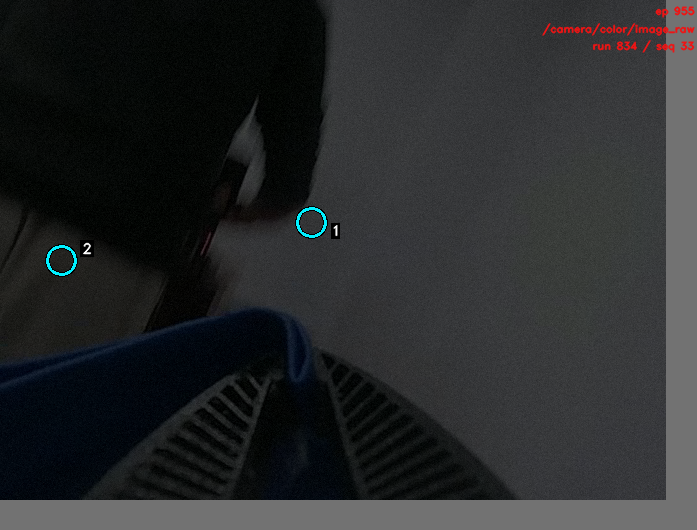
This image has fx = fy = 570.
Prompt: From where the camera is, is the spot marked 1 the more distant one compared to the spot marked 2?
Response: Yep.

